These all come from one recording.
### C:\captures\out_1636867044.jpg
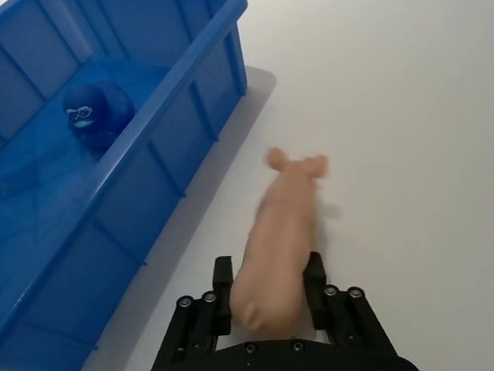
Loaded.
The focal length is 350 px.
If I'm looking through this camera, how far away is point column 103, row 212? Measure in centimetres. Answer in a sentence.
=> It's 15.9 centimeters away.
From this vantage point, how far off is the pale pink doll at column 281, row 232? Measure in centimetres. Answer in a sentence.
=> The pale pink doll at column 281, row 232 sits about 15.5 centimeters away.
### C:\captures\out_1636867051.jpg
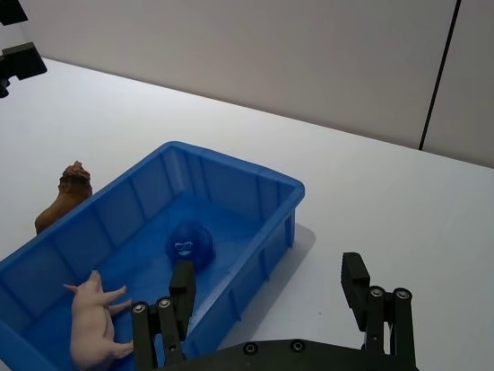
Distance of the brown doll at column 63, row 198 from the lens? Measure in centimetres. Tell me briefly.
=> Looks like 38.3 centimeters.
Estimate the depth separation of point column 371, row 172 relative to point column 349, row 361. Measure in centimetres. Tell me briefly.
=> Looks like 34.2 centimeters.
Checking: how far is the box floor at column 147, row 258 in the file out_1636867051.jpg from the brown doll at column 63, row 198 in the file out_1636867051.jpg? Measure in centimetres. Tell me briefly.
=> Roughly 11.4 centimeters.
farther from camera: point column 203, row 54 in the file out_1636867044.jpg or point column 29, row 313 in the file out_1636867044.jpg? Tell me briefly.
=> Point column 203, row 54 in the file out_1636867044.jpg, by depth.
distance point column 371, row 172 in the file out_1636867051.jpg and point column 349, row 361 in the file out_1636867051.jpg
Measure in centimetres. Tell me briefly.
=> Close to 37.2 centimeters.
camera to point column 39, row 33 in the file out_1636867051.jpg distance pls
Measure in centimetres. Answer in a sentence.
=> It's 82.7 centimeters away.
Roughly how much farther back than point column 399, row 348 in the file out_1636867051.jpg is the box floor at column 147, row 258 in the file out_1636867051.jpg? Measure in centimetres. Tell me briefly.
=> 24.2 centimeters more distance.
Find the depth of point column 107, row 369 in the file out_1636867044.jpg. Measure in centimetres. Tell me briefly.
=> 17.6 centimeters from the camera.
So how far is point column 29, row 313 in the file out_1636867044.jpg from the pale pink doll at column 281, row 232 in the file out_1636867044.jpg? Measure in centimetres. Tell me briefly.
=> Approximately 10.4 centimeters.
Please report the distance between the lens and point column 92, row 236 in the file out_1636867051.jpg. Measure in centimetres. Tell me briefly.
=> Estimated at 35.1 centimeters.
